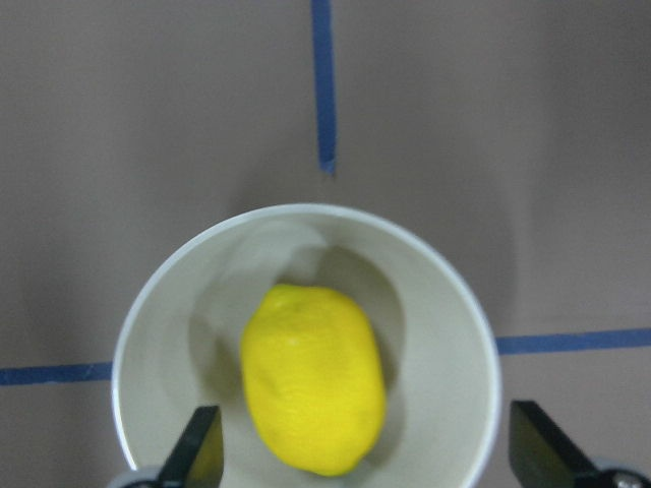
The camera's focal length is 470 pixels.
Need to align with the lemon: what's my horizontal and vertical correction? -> 0.8 in to the left and 0.4 in up
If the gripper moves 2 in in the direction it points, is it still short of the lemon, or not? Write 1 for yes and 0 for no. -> 0
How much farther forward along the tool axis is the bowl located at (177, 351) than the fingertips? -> ~2.5 in
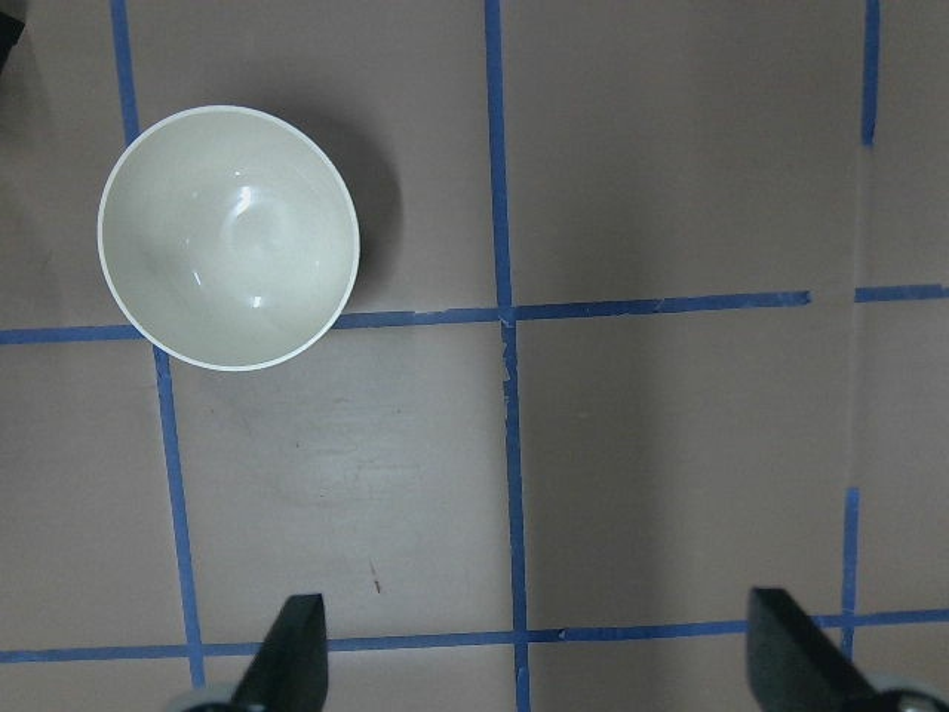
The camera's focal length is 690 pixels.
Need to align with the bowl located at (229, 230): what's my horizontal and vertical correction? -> 7.2 in to the left and 4.3 in up
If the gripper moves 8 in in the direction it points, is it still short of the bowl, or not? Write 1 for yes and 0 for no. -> 1
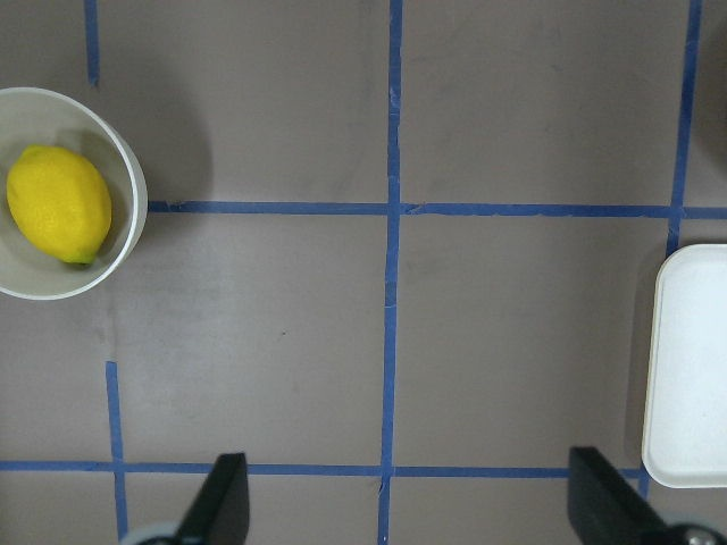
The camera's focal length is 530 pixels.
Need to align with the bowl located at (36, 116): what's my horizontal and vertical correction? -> 10.4 in to the left and 5.9 in up
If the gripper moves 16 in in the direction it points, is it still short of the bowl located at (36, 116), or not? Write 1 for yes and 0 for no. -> 0
